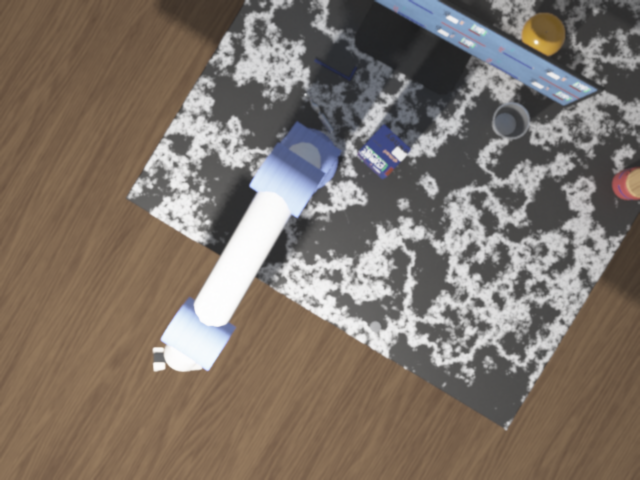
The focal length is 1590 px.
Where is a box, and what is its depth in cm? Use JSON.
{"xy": [383, 151], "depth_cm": 291.5}
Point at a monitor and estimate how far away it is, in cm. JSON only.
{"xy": [449, 61], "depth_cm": 312.0}
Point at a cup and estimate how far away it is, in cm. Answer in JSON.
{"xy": [511, 121], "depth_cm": 312.7}
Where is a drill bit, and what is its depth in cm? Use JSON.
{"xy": [321, 115], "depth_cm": 311.9}
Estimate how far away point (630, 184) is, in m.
2.986
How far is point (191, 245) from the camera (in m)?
3.855
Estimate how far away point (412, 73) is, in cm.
312.0
